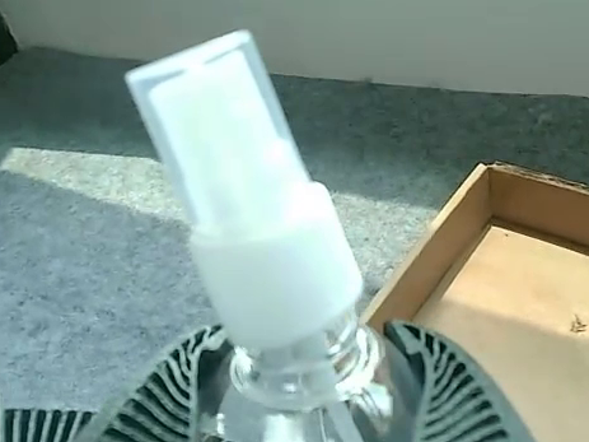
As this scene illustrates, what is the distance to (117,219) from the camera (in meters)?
0.443

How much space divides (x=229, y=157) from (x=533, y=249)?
0.289 m

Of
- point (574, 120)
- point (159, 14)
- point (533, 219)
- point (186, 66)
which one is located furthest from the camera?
point (159, 14)

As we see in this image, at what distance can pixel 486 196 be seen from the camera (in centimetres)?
34.8

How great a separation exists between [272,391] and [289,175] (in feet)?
0.121

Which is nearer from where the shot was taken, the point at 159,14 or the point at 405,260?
the point at 405,260

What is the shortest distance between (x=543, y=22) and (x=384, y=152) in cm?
14.7

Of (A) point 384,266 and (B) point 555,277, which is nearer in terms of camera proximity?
(B) point 555,277

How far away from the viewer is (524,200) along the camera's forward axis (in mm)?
339

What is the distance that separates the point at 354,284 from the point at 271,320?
18mm

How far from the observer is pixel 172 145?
0.299 ft

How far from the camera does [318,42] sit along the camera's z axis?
51.1 centimetres

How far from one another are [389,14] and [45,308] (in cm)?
33.5

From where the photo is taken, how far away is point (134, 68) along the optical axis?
0.626 m

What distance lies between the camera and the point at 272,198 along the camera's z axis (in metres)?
0.093

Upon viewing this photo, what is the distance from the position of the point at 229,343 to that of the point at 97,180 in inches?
16.22

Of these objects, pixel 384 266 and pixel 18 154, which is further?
pixel 18 154

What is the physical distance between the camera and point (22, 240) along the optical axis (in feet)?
1.477

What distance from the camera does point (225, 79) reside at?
8.8 cm

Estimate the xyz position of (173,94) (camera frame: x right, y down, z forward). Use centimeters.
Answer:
(-1.8, -1.9, 8.8)

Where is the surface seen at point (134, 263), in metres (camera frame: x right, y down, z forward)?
(-0.110, 0.029, 0.406)

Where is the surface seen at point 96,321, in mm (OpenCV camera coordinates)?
(-124, 63, 374)

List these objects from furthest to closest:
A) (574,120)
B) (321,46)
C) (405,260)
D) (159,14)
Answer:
1. (159,14)
2. (321,46)
3. (574,120)
4. (405,260)
